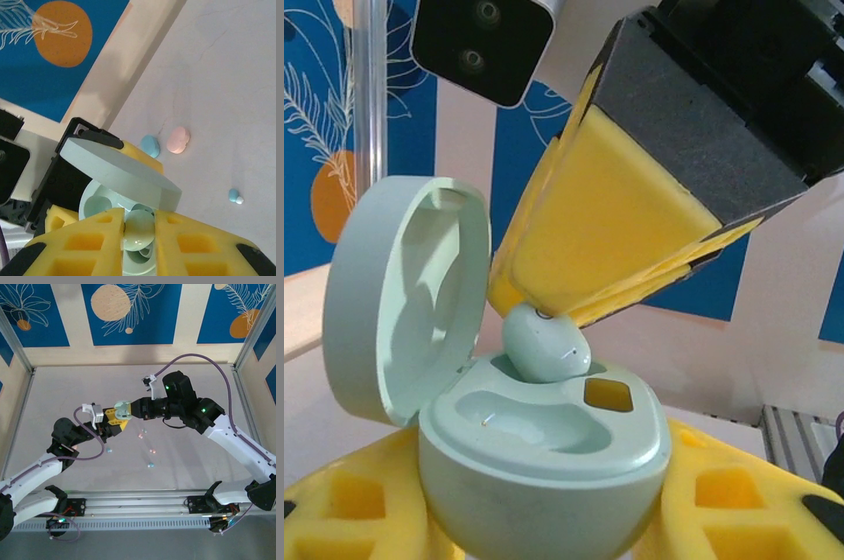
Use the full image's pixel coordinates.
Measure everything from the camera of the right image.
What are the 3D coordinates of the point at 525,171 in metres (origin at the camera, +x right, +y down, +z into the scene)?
(-0.063, -0.178, 0.756)

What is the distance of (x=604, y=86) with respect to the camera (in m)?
0.09

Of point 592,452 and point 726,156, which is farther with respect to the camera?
point 726,156

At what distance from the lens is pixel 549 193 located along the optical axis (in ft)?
0.30

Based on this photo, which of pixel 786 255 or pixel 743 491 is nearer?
pixel 743 491

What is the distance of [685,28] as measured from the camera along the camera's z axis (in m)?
0.12

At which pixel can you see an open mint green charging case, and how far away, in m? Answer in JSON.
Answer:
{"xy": [540, 462], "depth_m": 0.058}

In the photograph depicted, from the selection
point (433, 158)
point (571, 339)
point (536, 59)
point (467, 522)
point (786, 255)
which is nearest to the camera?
point (467, 522)

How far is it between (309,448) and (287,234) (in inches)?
13.30

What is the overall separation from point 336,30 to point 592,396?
2.711ft

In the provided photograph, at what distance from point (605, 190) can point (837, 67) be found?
0.248 feet

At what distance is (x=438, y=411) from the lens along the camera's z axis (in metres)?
0.07

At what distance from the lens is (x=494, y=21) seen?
14.1 cm

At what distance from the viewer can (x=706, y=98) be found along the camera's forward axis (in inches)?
4.19

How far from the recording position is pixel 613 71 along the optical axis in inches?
3.80

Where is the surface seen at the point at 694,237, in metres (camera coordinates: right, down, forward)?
(0.025, -0.008, 0.088)

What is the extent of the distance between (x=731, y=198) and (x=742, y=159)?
0.01m

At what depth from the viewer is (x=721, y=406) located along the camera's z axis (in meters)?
0.76
